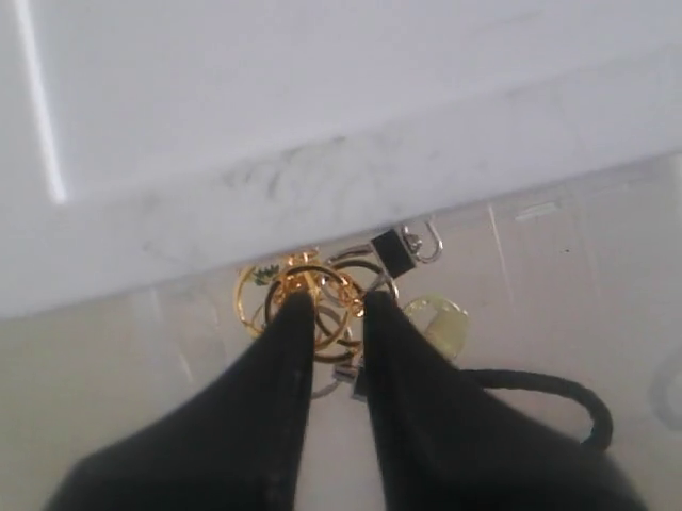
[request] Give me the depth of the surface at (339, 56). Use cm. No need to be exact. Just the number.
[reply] 12
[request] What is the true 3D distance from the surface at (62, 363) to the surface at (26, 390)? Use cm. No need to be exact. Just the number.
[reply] 3
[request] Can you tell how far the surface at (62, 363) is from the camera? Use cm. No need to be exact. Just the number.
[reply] 35
